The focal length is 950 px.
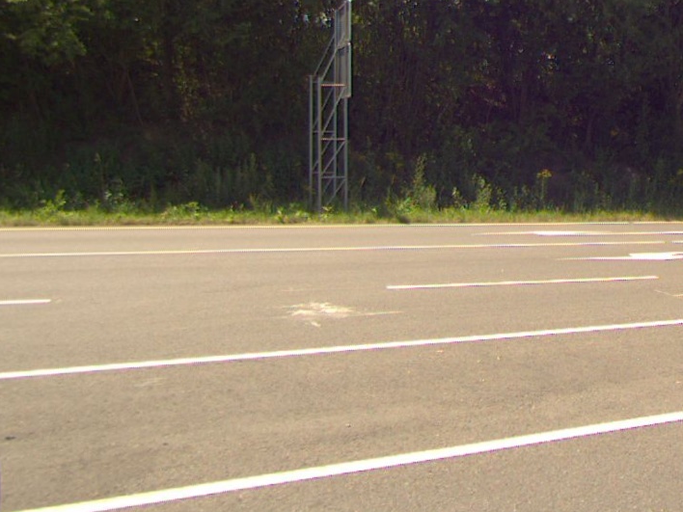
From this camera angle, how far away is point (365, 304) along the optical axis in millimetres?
8503

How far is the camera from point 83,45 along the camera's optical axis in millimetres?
22682

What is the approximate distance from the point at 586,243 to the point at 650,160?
12.1 m

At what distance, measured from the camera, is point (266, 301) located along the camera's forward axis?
8680 millimetres

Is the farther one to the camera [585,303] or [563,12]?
[563,12]

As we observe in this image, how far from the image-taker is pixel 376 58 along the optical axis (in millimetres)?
22834

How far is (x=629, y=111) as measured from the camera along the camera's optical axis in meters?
26.5

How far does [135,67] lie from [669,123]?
13859 millimetres

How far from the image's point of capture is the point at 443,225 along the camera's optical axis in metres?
15.6

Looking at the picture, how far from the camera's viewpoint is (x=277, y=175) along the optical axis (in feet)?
72.0

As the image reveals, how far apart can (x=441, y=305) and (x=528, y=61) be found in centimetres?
1651

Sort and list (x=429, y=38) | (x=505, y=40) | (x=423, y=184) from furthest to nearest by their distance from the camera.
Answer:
(x=505, y=40) > (x=429, y=38) > (x=423, y=184)

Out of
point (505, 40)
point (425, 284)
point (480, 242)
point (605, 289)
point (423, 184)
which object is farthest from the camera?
point (505, 40)

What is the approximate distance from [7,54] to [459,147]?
10.1 meters

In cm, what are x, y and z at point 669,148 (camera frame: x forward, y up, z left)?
(2434, 267, -873)

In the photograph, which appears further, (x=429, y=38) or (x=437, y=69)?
(x=437, y=69)

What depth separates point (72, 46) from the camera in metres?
19.9

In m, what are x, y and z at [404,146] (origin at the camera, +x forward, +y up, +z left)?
(23.58, 2.58, -1.55)

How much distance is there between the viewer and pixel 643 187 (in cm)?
2272

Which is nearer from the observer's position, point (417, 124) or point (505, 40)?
point (417, 124)

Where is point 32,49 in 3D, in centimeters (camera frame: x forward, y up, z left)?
(2259, 445, 672)

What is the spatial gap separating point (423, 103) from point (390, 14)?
2.30 metres

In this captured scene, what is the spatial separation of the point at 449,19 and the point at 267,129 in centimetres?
512
